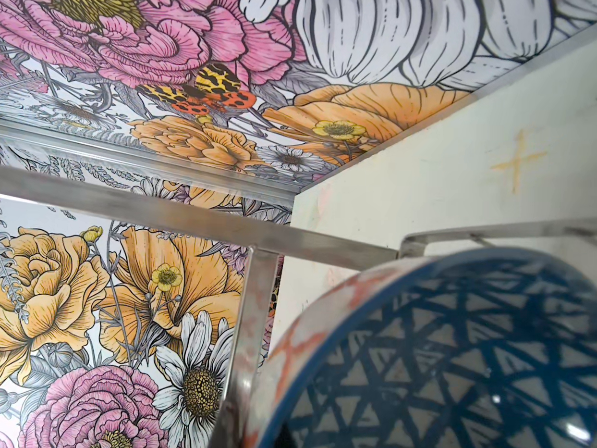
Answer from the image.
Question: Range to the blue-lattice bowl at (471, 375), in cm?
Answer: about 12.7 cm

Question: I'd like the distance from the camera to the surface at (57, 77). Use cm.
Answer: about 37.2 cm

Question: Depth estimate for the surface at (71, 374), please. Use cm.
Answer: about 62.2 cm

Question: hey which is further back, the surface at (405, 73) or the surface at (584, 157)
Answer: the surface at (405, 73)

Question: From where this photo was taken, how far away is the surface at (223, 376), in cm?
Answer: about 71.5 cm

